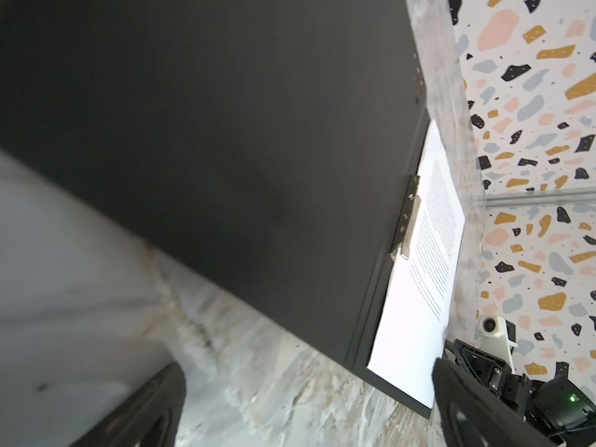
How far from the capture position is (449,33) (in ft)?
1.347

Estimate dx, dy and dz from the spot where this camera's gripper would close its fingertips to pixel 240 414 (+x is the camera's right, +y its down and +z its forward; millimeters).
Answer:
(-30, 30, 24)

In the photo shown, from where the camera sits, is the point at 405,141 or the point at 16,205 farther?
the point at 405,141

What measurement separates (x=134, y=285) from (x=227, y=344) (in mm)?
47

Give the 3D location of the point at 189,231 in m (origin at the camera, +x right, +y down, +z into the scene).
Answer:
(-0.042, 0.003, 0.099)

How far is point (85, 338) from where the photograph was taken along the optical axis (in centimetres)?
7.8

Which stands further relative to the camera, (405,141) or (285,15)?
(405,141)

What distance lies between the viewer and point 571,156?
0.579m

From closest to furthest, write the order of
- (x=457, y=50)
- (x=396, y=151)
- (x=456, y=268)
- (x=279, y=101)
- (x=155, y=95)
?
1. (x=155, y=95)
2. (x=279, y=101)
3. (x=396, y=151)
4. (x=456, y=268)
5. (x=457, y=50)

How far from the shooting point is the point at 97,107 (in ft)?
0.260

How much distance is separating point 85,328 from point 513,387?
1.530ft

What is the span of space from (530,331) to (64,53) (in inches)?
35.55

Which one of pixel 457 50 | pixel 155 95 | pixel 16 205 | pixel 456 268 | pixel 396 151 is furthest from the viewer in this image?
pixel 457 50

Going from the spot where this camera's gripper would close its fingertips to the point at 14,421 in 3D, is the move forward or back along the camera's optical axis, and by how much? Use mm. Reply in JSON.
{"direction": "back", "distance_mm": 24}

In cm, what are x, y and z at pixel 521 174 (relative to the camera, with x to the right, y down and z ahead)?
(62.1, -12.6, 67.0)

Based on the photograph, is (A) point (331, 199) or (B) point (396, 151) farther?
(B) point (396, 151)

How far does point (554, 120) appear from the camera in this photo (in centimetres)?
52.6

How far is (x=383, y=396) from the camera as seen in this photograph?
22.6cm

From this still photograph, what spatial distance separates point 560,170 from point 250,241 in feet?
2.874

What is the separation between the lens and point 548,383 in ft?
1.116

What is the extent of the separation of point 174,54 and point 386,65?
19.8 centimetres

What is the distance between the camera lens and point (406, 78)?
0.858 feet

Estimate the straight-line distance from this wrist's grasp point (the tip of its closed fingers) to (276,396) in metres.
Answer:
0.054

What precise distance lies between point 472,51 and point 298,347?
23.56 inches

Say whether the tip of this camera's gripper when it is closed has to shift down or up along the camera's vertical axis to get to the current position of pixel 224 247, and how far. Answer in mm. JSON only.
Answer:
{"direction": "up", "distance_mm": 45}

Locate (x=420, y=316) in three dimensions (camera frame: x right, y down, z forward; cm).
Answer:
(15.2, 10.8, 29.7)

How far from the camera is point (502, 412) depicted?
62 mm
